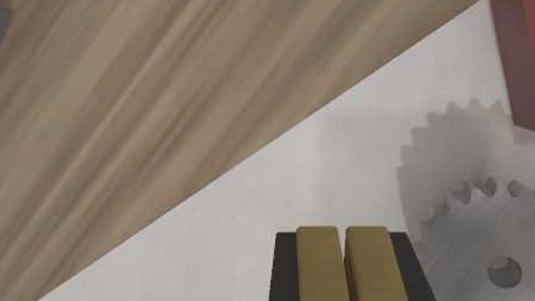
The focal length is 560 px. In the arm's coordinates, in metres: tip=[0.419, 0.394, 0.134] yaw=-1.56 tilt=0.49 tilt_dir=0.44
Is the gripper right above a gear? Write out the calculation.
Gear: pixel (509, 234)
Where the gripper would land: (364, 192)
Gap right in the image ≈ 0.034 m
Gap up in the image ≈ -0.006 m
Image right, in the arm's axes = (cos(yaw), sin(yaw)) = (cos(-1.56), sin(-1.56)) = (0.011, -1.000)
Image up, in the arm's axes = (-sin(yaw), cos(yaw)) = (1.000, 0.011)
Move = gap right × image right + gap up × image up = 0.034 × (0.011, -1.000) + (-0.006) × (1.000, 0.011) = (-0.006, -0.034) m
New position = tip + move = (0.419, 0.394) + (-0.006, -0.034) = (0.413, 0.360) m
Length of the move = √((-0.006)² + (-0.034)²) = 0.035 m
Lined up (within 0.02 m)? 0.035 ≥ 0.02, so no
